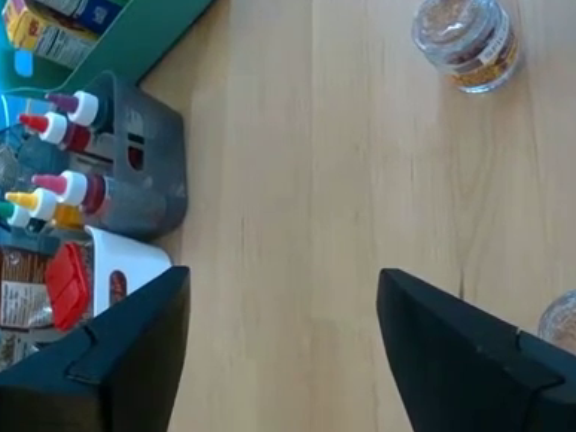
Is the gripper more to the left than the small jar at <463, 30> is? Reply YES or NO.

YES

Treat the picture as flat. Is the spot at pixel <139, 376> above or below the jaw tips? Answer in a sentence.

In the picture, the spot at pixel <139, 376> is below the jaw tips.

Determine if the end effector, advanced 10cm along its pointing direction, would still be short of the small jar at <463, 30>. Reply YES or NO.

YES

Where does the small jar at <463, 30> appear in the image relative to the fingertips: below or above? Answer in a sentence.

The small jar at <463, 30> appears above the fingertips in the image.

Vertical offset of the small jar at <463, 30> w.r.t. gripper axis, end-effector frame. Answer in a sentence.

The tool-frame vertical offset from the gripper line to the small jar at <463, 30> comes out to 5.5cm up.

